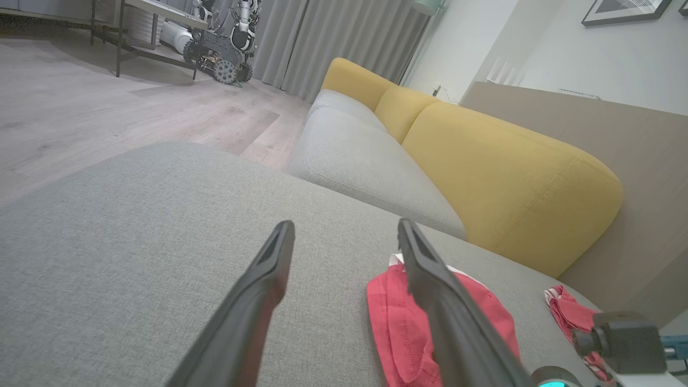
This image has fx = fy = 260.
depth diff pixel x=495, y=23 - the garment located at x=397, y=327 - 58.6 inches
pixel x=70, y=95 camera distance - 43.6 inches
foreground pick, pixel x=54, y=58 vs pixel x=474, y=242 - pixel x=474, y=242
